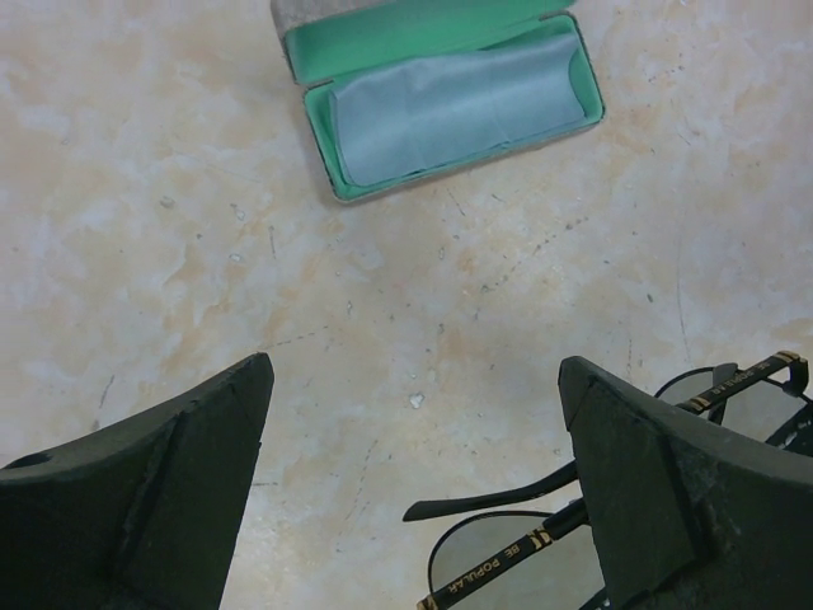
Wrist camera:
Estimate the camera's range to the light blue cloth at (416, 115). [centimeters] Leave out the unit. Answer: 27.3
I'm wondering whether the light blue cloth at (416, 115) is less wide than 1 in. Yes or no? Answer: No.
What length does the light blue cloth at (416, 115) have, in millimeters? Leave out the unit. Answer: 139
